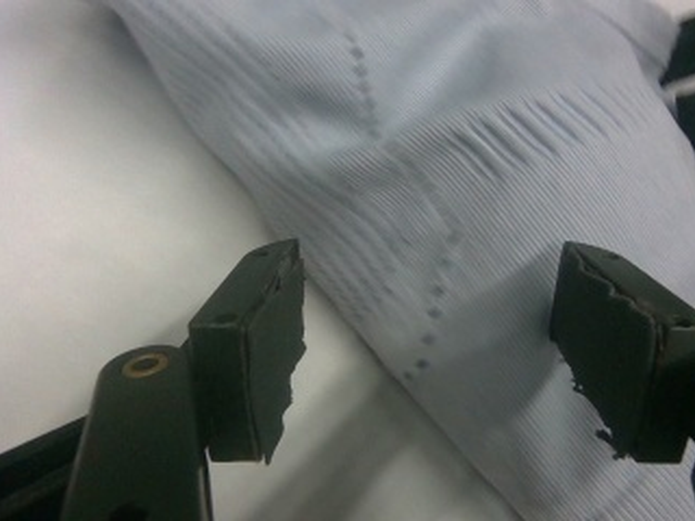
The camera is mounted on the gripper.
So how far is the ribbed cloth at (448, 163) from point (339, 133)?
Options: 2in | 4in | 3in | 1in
1in
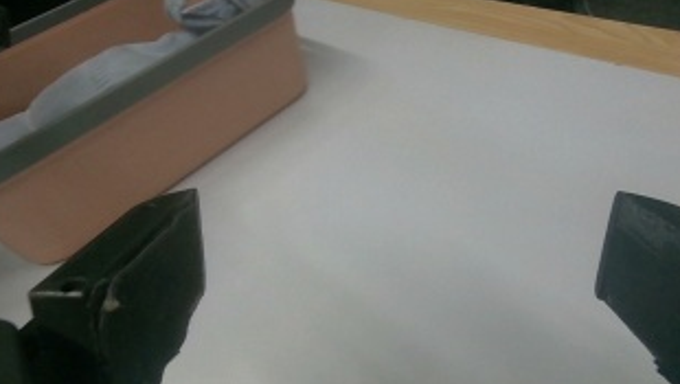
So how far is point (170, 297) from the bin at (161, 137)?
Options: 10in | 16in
10in
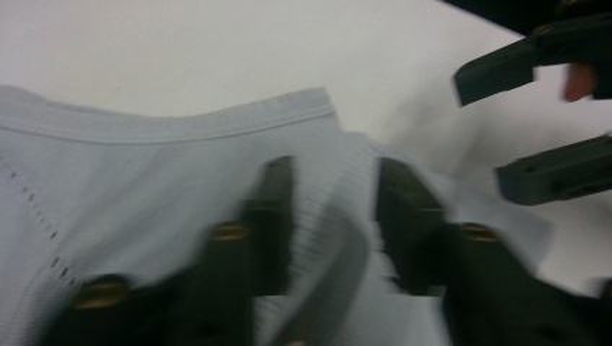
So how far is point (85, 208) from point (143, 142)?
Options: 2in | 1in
2in
